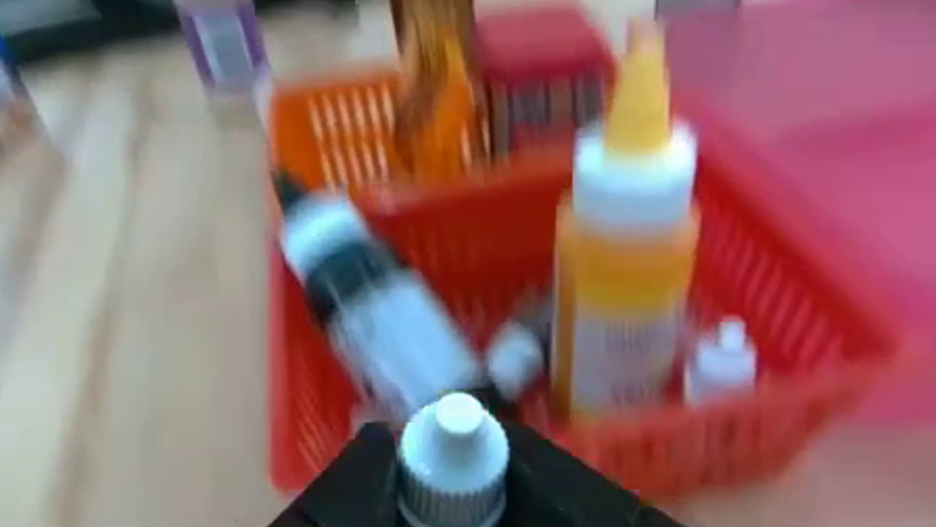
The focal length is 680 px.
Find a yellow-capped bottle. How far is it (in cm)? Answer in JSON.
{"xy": [625, 247], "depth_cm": 15.5}
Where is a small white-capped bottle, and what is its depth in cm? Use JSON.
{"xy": [721, 364], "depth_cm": 17.4}
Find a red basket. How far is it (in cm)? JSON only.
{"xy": [471, 228], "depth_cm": 23.8}
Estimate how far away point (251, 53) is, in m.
0.41
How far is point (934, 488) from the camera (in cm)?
18.9
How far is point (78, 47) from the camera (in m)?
0.57
